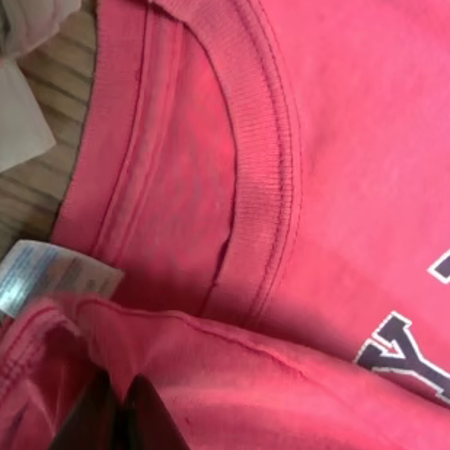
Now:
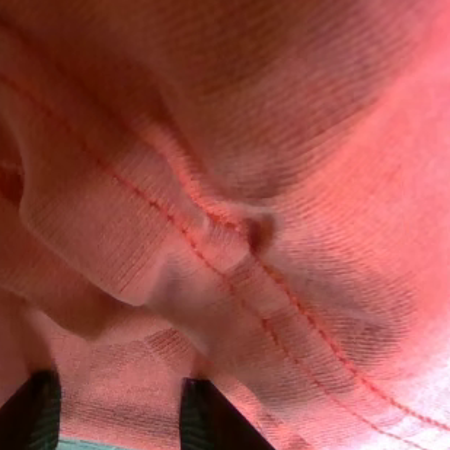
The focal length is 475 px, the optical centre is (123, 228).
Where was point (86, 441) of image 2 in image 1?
out of view
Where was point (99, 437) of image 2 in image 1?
out of view
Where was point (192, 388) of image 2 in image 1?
on the gripper
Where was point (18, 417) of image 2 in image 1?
on the gripper
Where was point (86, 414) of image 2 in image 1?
out of view
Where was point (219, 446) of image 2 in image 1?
on the gripper
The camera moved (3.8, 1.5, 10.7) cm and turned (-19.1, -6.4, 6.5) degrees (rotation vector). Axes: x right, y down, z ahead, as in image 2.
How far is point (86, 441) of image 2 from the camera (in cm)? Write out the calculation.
Match in image 1: out of view, so can't triangulate
Depth by eye ≈ 10.5 cm
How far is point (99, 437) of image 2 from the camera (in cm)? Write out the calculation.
Match in image 1: out of view, so can't triangulate
Depth by eye ≈ 10.4 cm
